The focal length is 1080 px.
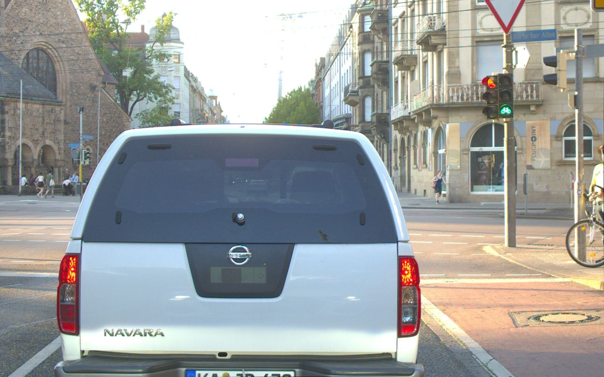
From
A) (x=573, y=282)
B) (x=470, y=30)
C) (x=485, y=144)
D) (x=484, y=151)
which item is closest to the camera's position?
(x=573, y=282)

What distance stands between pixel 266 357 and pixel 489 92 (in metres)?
46.4

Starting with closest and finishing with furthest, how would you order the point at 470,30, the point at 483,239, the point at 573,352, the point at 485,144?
the point at 573,352 → the point at 483,239 → the point at 470,30 → the point at 485,144

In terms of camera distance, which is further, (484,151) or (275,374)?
(484,151)

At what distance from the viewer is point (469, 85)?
167 feet

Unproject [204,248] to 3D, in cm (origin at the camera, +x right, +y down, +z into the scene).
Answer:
(-44, 29, 499)

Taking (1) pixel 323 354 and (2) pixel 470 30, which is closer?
(1) pixel 323 354

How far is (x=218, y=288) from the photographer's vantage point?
5.04m

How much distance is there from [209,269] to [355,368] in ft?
2.71

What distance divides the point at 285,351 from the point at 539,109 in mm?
46332

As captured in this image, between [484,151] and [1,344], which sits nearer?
[1,344]

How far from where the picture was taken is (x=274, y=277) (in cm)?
501

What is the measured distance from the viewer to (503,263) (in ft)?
54.8

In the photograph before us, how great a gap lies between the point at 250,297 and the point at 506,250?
14.5 metres

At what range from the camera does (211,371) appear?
5.04 meters

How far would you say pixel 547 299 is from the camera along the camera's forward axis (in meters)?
12.1

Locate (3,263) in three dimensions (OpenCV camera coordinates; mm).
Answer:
(-4711, 1244, 17144)

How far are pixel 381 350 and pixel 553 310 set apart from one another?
6.61 m

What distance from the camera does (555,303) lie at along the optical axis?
38.6ft

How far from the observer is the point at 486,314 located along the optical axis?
1121 cm

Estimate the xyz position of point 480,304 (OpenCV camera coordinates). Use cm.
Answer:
(198, 131, 1186)

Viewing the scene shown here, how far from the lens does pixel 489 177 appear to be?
51.4 meters

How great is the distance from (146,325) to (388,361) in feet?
3.77
